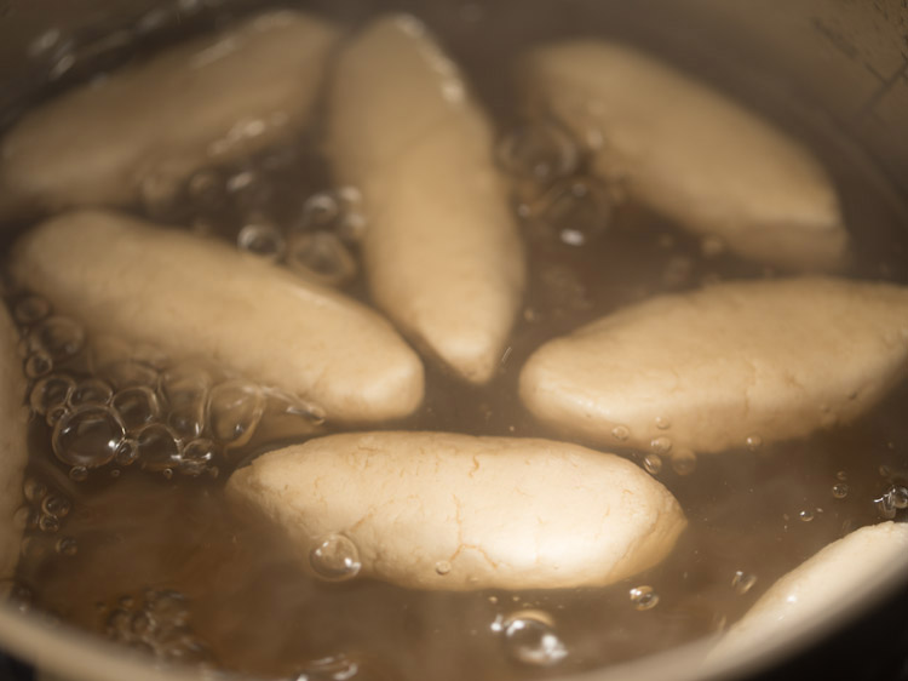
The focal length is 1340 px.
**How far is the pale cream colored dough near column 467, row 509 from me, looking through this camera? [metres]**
Roughly 0.314 m.

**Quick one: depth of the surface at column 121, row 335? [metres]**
Roughly 0.352 m.

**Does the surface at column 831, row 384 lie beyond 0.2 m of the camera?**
Yes.

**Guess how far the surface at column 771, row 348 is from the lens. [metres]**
Roughly 0.344 m.

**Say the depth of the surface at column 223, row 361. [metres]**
Roughly 0.344 m.

